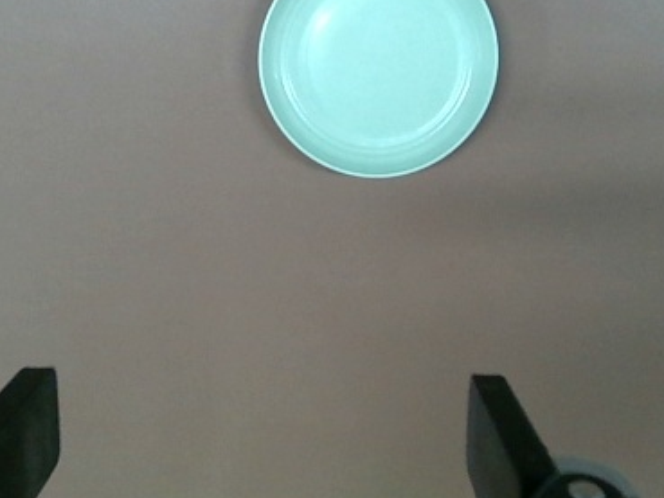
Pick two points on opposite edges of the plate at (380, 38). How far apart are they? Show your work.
Physical span ≈ 19.9 cm
Edge pixels: (260, 58), (497, 58)
Apparent span = 497 - 260 = 237 px
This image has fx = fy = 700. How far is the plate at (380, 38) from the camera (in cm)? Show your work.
Depth = focal length · physical span / apparent span = 700 · 19.9 / 237 = 58.8 cm
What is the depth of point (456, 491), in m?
0.68
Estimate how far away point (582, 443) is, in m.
0.67
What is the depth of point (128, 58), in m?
0.62
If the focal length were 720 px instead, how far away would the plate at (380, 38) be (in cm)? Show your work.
Depth = focal length · physical span / apparent span = 720 · 19.9 / 237 = 60.5 cm
